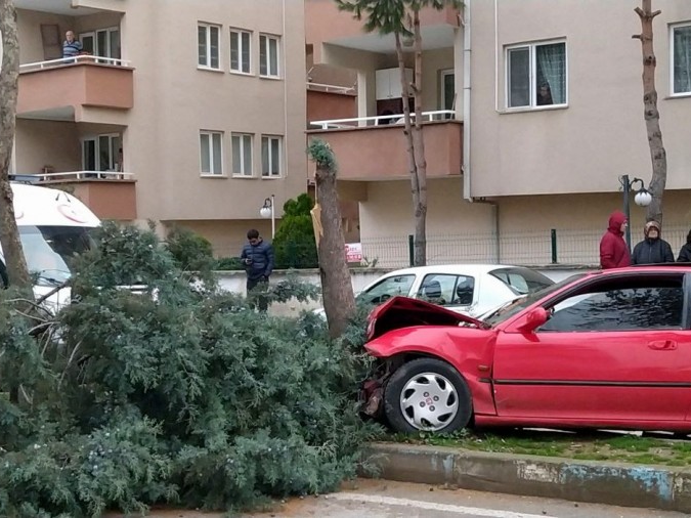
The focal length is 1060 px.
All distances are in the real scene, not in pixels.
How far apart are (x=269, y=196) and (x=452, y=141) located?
35.9ft

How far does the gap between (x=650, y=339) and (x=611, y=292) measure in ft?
1.70

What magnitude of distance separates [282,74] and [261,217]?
15.1ft

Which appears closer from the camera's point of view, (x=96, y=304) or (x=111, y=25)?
(x=96, y=304)

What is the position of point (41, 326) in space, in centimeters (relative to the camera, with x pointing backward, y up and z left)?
(-762, -48, 219)

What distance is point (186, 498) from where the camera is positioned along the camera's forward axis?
7341mm

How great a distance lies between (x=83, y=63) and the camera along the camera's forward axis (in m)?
27.1

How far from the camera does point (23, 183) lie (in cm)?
1458

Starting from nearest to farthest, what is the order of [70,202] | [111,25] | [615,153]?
1. [70,202]
2. [615,153]
3. [111,25]

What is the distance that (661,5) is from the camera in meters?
19.9

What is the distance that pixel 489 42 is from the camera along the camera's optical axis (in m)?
21.9

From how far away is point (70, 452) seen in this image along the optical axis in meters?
6.95

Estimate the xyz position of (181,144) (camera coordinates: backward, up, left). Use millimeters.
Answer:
(-29710, 3212, 4609)

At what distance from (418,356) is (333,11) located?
17.9 metres

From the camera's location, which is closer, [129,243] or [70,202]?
[129,243]

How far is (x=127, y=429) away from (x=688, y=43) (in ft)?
52.0

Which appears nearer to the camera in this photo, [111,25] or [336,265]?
[336,265]

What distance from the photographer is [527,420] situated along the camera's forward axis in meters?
8.08

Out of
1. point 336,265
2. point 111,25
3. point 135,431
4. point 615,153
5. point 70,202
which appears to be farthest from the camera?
point 111,25

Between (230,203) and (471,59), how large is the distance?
1120 cm

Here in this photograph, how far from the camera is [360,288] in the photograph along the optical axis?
2105cm

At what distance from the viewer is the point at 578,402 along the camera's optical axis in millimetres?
7947

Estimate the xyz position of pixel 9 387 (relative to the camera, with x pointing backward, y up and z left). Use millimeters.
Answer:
(-7246, -881, 2304)
